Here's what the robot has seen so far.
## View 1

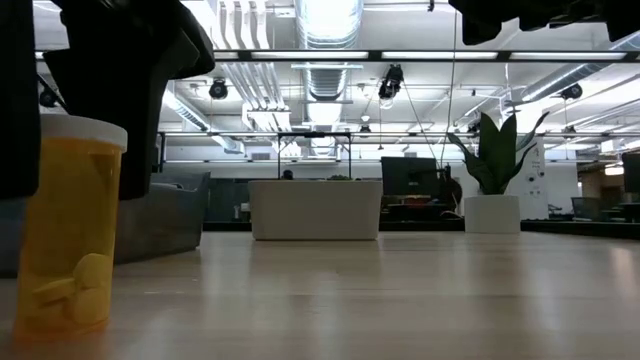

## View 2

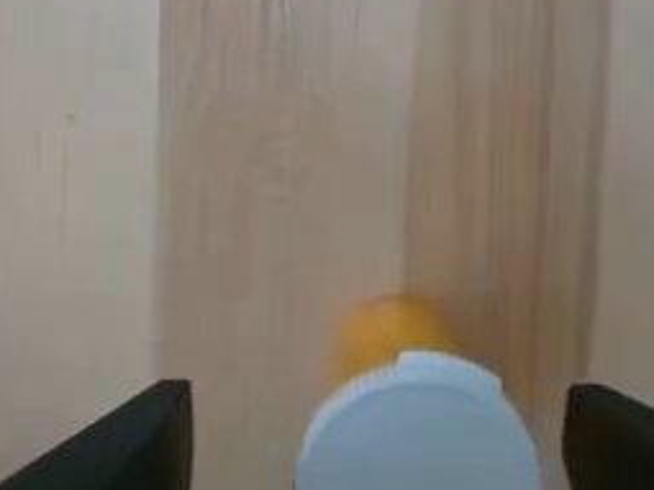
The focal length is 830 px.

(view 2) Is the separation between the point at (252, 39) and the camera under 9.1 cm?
no
